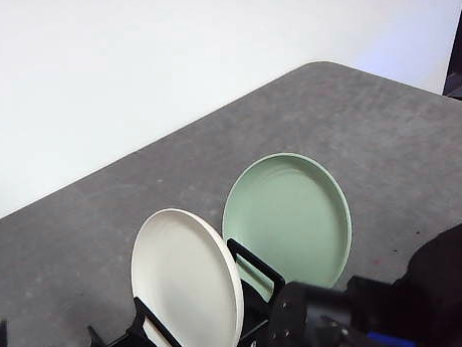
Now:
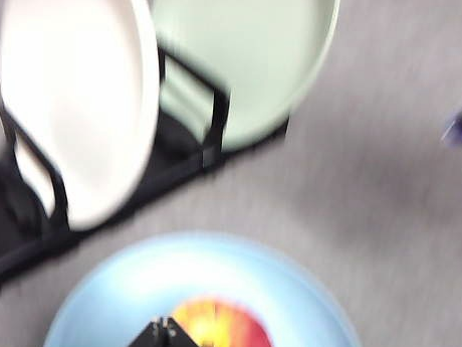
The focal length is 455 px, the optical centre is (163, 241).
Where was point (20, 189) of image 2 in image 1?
out of view
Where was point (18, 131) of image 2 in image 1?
[147, 316]
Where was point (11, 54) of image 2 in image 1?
[139, 264]
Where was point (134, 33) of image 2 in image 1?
[224, 272]
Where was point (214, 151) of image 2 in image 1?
hidden
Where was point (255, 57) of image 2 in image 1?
[298, 251]
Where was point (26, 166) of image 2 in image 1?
[152, 335]
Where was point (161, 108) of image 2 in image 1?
hidden
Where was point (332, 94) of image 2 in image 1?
[359, 254]
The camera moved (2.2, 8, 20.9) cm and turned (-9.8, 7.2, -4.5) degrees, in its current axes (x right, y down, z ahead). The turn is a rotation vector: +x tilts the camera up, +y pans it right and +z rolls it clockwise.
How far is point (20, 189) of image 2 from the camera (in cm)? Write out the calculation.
Match in image 1: out of view, so can't triangulate
Estimated depth ~ 39.7 cm
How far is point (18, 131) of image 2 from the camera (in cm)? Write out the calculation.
Match in image 1: (147, 316)
Lens distortion: small
Corrected for the turn = (147, 316) rotated by (9.8, -7.2, 4.5) degrees = (87, 234)
Disparity in y = 234 - 131 = 103 px
Pixels from centre = 234 - 241 = -7 px
Depth = (focal length * move down - pixels from centre * move ahead) / disparity = (455 * 8 - (-7) * 20.9) / 103 = (3640 - (-146.3)) / 103 = 3786.3 / 103 = 36.8 cm
